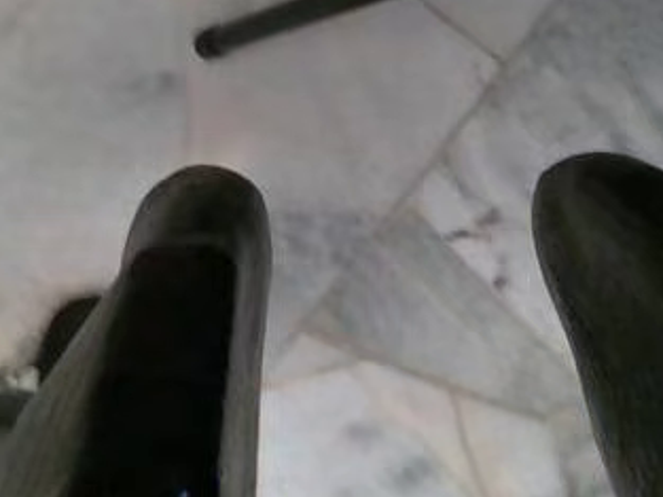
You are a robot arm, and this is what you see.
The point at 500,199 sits 69 centimetres from the camera.
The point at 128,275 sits 8 centimetres from the camera.
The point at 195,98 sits 65 centimetres from the camera.
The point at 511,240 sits 69 centimetres from the camera.
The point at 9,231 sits 64 centimetres from the camera.
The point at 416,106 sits 67 centimetres from the camera.
